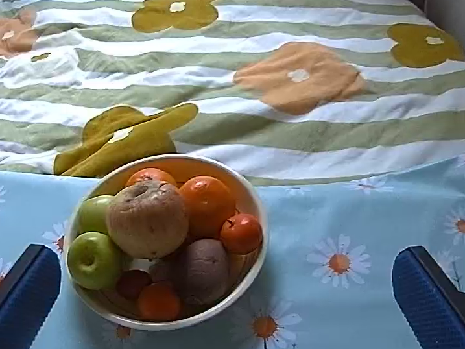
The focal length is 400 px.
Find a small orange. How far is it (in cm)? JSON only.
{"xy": [209, 199], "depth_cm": 36.7}
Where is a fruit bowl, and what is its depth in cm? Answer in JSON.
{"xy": [183, 167], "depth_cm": 43.8}
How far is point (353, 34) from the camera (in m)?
1.012
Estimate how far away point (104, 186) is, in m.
0.417
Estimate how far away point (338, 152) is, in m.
0.720
